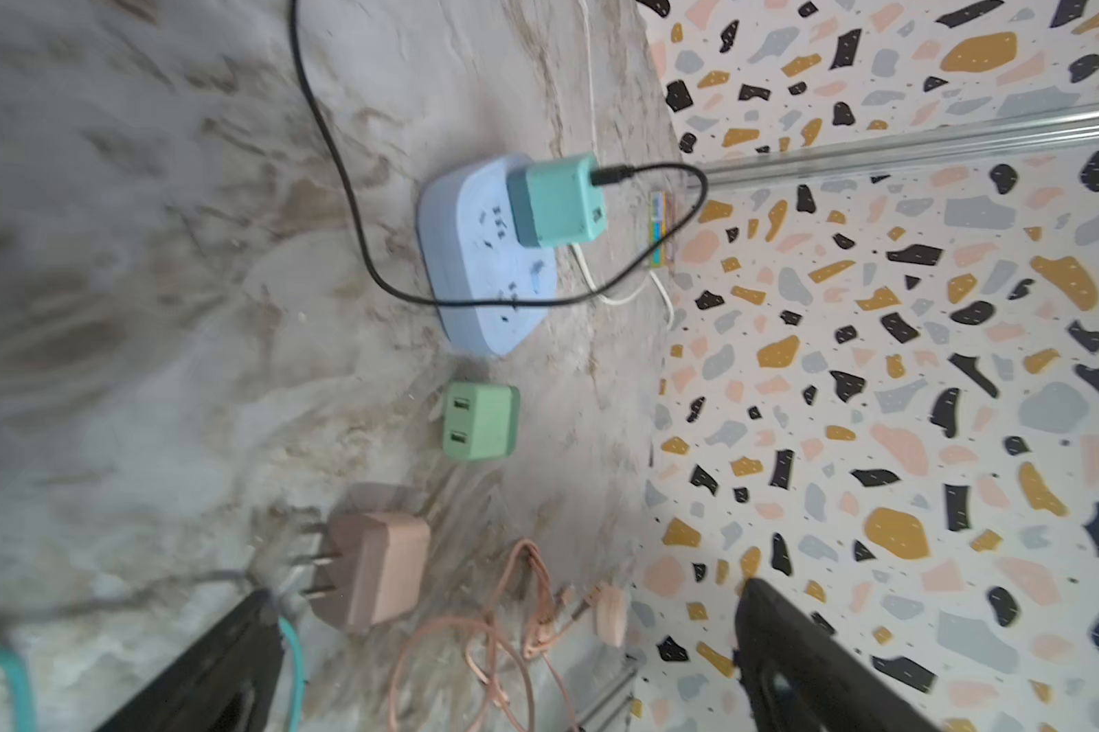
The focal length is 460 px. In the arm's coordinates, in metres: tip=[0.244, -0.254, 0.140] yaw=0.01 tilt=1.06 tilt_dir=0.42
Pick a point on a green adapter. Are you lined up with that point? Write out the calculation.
Green adapter: at (478, 407)
Where the gripper would land if it went straight down: (191, 484)
Gap right in the picture: about 0.135 m
Gap up in the picture: about 0.001 m
Picture right, in the arm's axes = (cos(yaw), sin(yaw)) = (cos(0.01), sin(0.01)) = (1.000, 0.010)
Picture up, in the arm's axes = (-sin(yaw), cos(yaw)) = (-0.010, 1.000)
Move = gap right * picture right + gap up * picture up = 0.135 * (1.000, 0.010) + 0.001 * (-0.010, 1.000) = (0.135, 0.002) m
Goal = tip + move = (0.244, -0.254) + (0.135, 0.002) = (0.379, -0.252) m
Length of the move = sqrt(0.135^2 + 0.002^2) = 0.135 m
Lined up (within 0.02 m)? 0.135 >= 0.02, so no
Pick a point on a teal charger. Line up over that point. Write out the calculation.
Teal charger: at (556, 201)
Where the gripper would land if it went straight down: (191, 484)
Gap right in the picture: about 0.155 m
Gap up in the picture: about 0.105 m
Picture right, in the arm's axes = (cos(yaw), sin(yaw)) = (cos(0.01), sin(0.01)) = (1.000, 0.010)
Picture up, in the arm's axes = (-sin(yaw), cos(yaw)) = (-0.010, 1.000)
Move = gap right * picture right + gap up * picture up = 0.155 * (1.000, 0.010) + 0.105 * (-0.010, 1.000) = (0.154, 0.107) m
Goal = tip + move = (0.244, -0.254) + (0.154, 0.107) = (0.398, -0.147) m
Length of the move = sqrt(0.154^2 + 0.107^2) = 0.188 m
Already lined up (within 0.02 m)? 0.188 >= 0.02, so no
